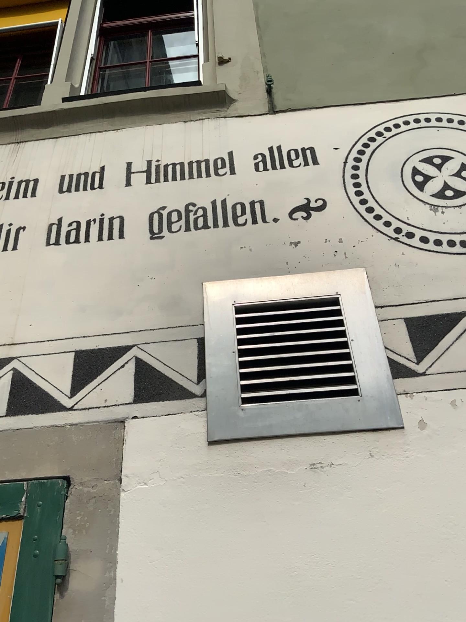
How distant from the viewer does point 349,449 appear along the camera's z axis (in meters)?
1.45

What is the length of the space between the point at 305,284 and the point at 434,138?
88 centimetres

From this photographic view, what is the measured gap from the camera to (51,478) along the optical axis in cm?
149

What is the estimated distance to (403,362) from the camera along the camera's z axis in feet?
5.17

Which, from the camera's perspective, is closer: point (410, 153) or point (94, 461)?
point (94, 461)

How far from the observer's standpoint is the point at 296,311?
1.73 m

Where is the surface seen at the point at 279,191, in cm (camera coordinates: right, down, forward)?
(18, -43, 198)

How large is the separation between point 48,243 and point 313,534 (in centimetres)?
136

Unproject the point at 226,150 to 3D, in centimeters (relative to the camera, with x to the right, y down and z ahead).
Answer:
(-3, -63, 214)

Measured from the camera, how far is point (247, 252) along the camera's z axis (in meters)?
1.85

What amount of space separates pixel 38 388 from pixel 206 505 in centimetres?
65

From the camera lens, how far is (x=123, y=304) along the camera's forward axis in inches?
69.7

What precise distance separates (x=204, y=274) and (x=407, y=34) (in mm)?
1629

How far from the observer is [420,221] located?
185 centimetres

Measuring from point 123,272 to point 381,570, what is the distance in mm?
1215

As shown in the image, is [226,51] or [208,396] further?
[226,51]

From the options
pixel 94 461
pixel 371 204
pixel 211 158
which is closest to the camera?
pixel 94 461

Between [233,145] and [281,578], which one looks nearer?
[281,578]

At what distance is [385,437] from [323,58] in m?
1.79

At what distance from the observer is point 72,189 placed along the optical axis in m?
2.09

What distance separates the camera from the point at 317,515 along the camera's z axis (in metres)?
1.37

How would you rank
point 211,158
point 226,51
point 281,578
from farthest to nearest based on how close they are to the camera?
point 226,51
point 211,158
point 281,578

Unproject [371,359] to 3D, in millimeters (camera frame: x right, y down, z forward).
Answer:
(423, 167, 1574)
